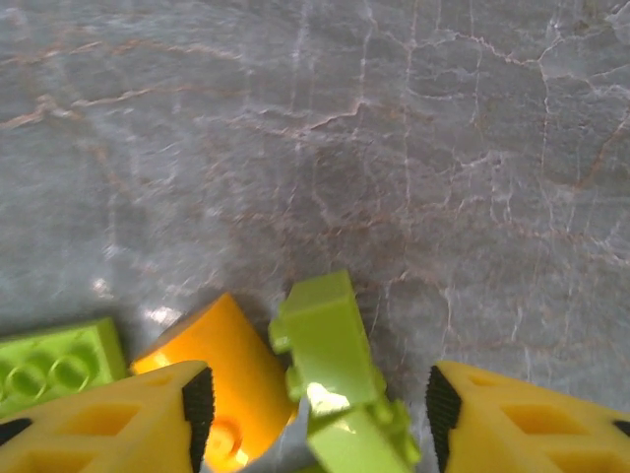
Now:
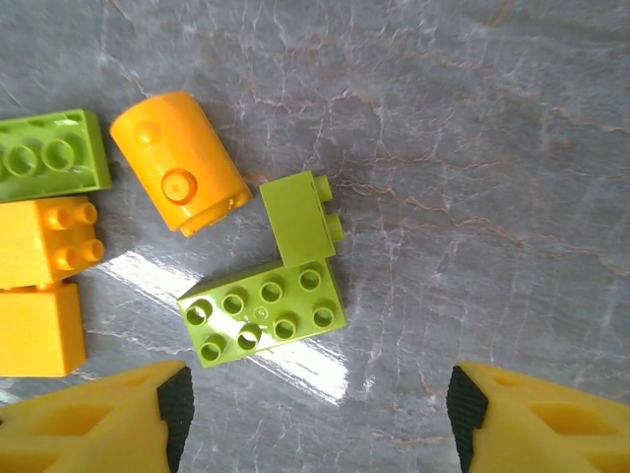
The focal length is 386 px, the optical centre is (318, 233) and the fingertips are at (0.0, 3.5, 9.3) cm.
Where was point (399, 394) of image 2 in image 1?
out of view
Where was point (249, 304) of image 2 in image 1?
out of view
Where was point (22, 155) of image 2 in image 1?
[29, 373]
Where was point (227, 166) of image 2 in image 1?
[269, 387]
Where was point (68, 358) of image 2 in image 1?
out of view
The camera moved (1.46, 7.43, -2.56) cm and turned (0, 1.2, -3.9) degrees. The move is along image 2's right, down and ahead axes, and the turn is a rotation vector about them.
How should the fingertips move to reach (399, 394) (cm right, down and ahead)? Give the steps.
Same point in image 1: out of view, so can't triangulate
Depth by eye: about 17.9 cm
Right of the camera = (x - centre x) * depth / focal length = (399 - 318) * 17.9 / 386 = 3.8 cm
Down from the camera = (y - centre y) * depth / focal length = (394 - 233) * 17.9 / 386 = 7.5 cm
Offset = (right, down, depth) - fingertips = (3.8, 7.5, 17.9) - (0.0, 3.5, 9.3) = (3.8, 4.0, 8.6) cm
Would the fingertips close on that exact spot? no
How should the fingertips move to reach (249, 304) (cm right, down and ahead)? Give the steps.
Same point in image 1: out of view, so can't triangulate
Depth by eye: about 15.5 cm
Right of the camera = (x - centre x) * depth / focal length = (249 - 318) * 15.5 / 386 = -2.8 cm
Down from the camera = (y - centre y) * depth / focal length = (304 - 233) * 15.5 / 386 = 2.9 cm
Offset = (right, down, depth) - fingertips = (-2.8, 2.9, 15.5) - (0.0, 3.5, 9.3) = (-2.8, -0.6, 6.2) cm
Would the fingertips close on that exact spot? no
